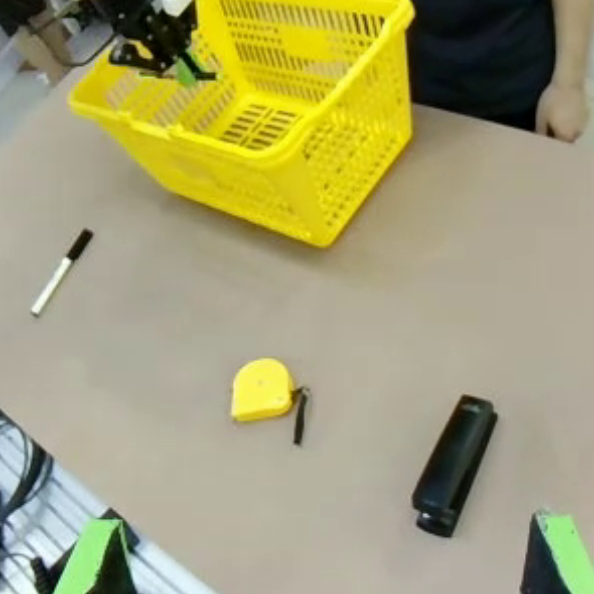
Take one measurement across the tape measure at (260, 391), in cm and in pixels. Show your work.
Real size ≈ 7.5 cm
Opposite edges: (233, 381), (304, 409)
Size in the image = √((304 − 233)² + (409 − 381)²) = 76 px
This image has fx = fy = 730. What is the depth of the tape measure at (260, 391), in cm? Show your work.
Depth = focal length × real size ÷ size in the image = 730 × 7.5 ÷ 76 = 72.0 cm
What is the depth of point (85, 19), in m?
3.194
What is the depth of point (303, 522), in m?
0.639
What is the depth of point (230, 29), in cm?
90.7
